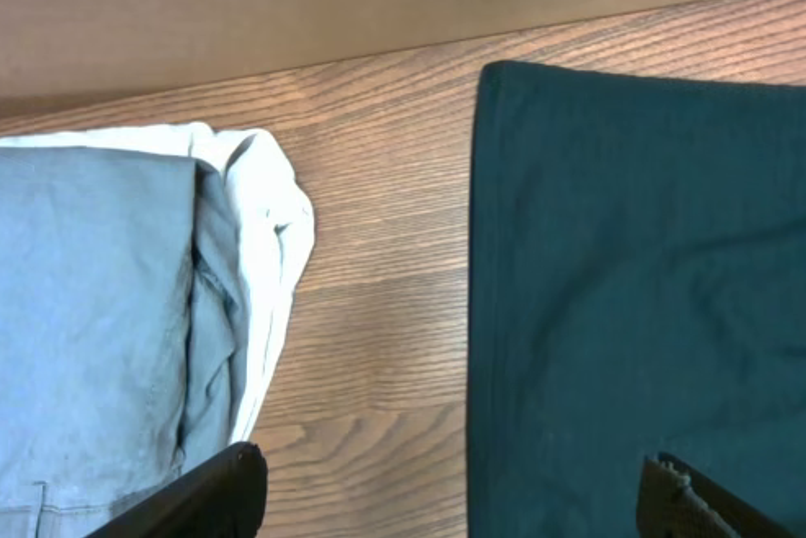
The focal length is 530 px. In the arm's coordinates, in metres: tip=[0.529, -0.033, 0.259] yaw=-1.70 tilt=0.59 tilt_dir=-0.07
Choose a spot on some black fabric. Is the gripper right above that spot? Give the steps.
Black fabric: at (723, 226)
Where the gripper would land: (468, 388)
Gap right in the image: about 0.172 m
Gap up in the image: about 0.110 m
Image right, in the arm's axes = (cos(yaw), sin(yaw)) = (cos(-1.70), sin(-1.70)) = (-0.129, -0.992)
Image up, in the arm's axes = (-sin(yaw), cos(yaw)) = (0.992, -0.129)
Move = gap right * image right + gap up * image up = 0.172 * (-0.129, -0.992) + 0.110 * (0.992, -0.129) = (0.087, -0.185) m
Target = tip + move = (0.529, -0.033) + (0.087, -0.185) = (0.616, -0.218) m
Distance to move = sqrt(0.087^2 + (-0.185)^2) = 0.204 m
Lined up (within 0.02 m)? 0.204 >= 0.02, so no
